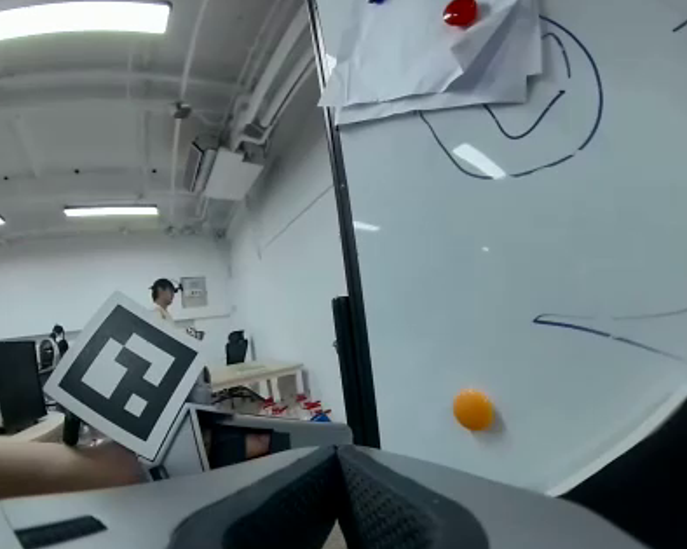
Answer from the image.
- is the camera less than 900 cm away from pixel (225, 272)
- Yep
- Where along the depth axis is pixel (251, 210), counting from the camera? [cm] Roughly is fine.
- 353 cm
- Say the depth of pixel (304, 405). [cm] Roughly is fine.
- 186 cm
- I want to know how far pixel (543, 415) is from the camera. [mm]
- 120 mm
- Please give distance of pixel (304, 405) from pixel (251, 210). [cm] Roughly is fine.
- 271 cm
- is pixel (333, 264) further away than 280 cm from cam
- Nope
